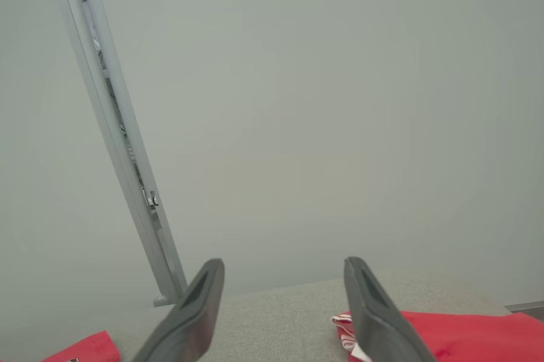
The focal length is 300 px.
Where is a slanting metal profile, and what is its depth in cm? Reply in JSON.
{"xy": [91, 41], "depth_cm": 57.5}
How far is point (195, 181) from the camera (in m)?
0.661
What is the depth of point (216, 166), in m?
0.651
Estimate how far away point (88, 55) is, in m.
0.581
